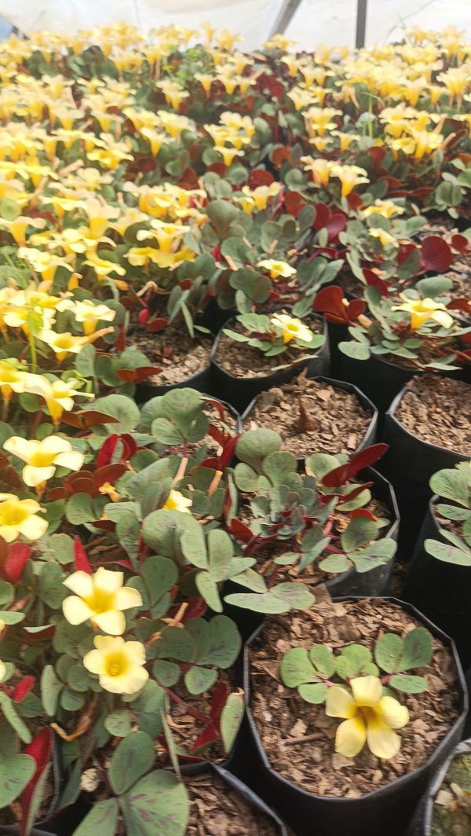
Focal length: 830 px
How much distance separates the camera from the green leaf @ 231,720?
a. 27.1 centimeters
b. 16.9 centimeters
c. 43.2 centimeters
c. 43.2 centimeters
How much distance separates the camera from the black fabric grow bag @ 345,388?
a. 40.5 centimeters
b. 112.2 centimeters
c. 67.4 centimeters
c. 67.4 centimeters
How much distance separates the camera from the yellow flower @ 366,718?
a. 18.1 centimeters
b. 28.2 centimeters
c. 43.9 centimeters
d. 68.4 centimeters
c. 43.9 centimeters
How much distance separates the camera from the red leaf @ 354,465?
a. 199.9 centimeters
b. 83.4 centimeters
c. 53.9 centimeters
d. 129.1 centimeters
c. 53.9 centimeters
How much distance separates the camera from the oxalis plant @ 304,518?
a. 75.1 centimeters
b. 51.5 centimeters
b. 51.5 centimeters
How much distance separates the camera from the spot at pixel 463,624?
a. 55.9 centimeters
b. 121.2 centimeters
a. 55.9 centimeters
